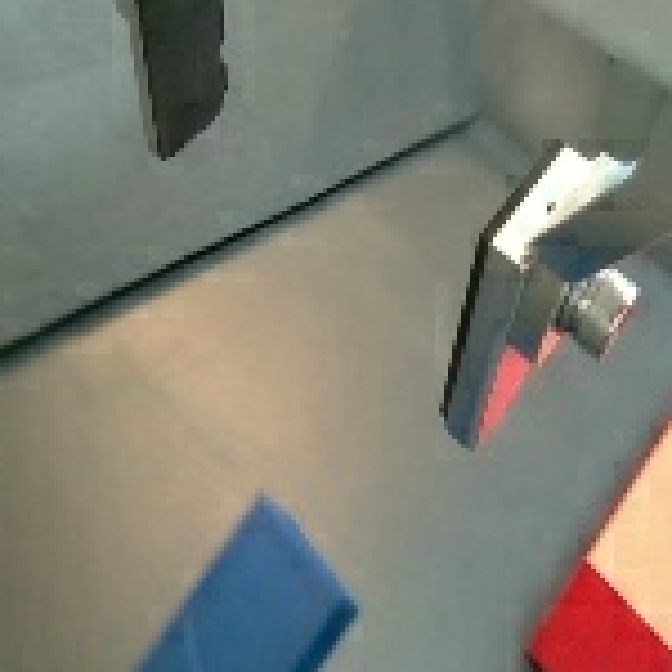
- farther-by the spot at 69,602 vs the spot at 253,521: 67 mm
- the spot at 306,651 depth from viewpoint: 168 mm
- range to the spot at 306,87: 438 mm
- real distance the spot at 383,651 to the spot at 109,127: 225 mm
